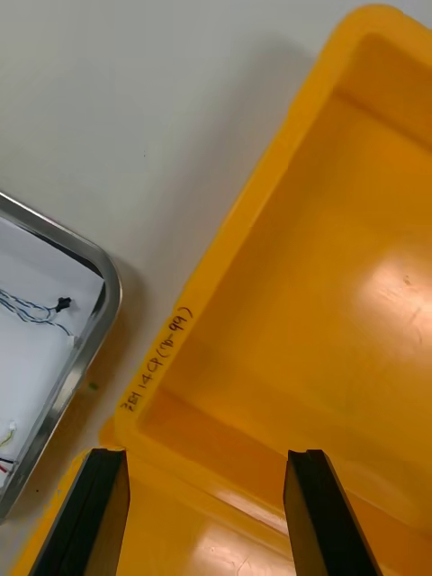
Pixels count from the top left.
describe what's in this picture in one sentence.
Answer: a robot gripper's two dark fingers hang over yellow-orange plastic bins on a pale surface, with a metal-rimmed tray holding some thin wires off to the left.
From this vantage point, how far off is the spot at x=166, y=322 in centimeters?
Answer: 21.9 cm
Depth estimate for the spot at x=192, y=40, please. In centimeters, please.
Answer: 25.9 cm
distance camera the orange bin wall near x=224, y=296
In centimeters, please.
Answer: 28.3 cm
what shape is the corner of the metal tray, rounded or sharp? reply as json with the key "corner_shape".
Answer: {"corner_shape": "rounded"}
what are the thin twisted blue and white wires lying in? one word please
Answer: tray
